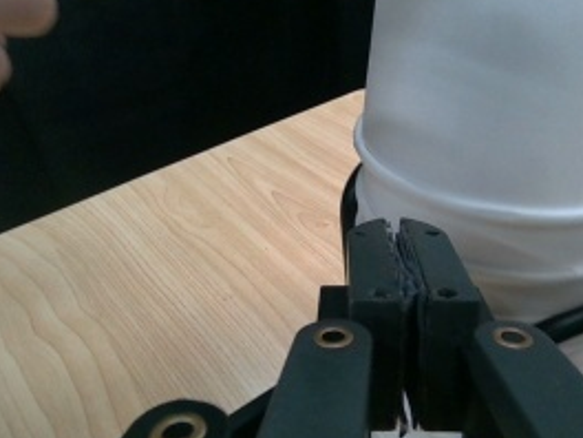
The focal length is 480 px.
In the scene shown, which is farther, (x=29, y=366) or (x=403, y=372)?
(x=29, y=366)

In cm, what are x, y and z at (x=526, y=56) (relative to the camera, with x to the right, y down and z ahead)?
(4.6, -3.2, 8.9)

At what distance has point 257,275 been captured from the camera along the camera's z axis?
1.038 ft

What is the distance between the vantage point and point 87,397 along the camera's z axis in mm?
261

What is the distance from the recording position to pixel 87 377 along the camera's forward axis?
10.70 inches

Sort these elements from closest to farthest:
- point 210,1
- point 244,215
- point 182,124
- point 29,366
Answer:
point 29,366, point 244,215, point 210,1, point 182,124

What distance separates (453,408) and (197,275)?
264 mm

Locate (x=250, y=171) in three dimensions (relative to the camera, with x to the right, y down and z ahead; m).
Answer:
(-0.033, -0.040, 0.420)

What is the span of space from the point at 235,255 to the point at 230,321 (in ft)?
0.19

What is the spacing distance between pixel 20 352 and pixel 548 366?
305mm

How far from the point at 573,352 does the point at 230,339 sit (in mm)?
205

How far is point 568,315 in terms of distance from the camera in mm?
105

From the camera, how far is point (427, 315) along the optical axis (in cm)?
7.3

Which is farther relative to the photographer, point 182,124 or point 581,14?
point 182,124

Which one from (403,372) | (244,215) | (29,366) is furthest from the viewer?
(244,215)

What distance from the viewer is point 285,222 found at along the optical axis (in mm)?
358

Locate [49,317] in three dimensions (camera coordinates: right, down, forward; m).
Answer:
(-0.147, 0.061, 0.313)

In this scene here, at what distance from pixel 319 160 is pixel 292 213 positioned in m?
0.08

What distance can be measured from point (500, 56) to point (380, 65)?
3.2 centimetres

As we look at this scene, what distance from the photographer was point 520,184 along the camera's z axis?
0.326 feet

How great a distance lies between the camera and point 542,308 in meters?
0.11

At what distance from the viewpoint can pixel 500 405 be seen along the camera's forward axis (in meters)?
0.06

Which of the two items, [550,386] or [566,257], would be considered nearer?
[550,386]
